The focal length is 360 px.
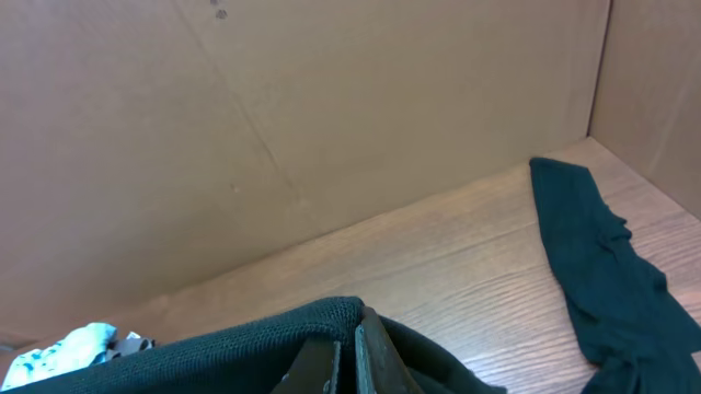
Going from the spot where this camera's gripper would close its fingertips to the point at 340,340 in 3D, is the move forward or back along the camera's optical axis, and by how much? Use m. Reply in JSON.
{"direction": "back", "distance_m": 0.019}

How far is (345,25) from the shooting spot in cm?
53.6

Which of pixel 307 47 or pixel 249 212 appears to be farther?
pixel 249 212

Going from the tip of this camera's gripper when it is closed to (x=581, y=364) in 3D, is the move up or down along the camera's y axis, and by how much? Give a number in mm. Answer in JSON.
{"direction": "down", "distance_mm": 221}

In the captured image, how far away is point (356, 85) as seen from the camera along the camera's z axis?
0.611 meters

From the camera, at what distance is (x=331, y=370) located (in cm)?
6.1

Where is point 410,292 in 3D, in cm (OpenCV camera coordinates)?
(12.4, 19.2, 69.9)

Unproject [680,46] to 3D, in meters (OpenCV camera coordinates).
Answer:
(0.503, -0.225, 0.533)

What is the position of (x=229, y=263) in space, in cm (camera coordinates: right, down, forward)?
(-29.0, 16.7, 87.3)

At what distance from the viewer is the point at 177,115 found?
1.896 feet

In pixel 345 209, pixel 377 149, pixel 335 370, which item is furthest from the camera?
pixel 345 209

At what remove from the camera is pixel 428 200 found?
0.841m

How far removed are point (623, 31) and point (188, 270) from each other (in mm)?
1013

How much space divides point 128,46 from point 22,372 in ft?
2.268

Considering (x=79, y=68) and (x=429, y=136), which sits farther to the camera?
(x=429, y=136)

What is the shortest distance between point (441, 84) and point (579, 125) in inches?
15.14

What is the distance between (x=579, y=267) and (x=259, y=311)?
2.084 feet

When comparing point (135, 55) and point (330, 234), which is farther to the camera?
point (330, 234)

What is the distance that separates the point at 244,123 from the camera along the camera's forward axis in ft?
2.017

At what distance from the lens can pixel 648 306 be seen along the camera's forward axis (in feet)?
1.773

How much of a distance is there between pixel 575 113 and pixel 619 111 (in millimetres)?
83

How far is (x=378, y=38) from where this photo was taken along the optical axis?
1.843ft

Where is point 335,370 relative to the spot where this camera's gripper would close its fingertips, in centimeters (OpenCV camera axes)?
(-0.2, -0.4, -3.3)

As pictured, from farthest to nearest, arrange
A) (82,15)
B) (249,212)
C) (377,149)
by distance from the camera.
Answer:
(249,212)
(377,149)
(82,15)

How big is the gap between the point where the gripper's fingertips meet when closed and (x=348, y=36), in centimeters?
53.4

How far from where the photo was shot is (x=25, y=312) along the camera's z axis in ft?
2.743

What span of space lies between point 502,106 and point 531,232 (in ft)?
0.847
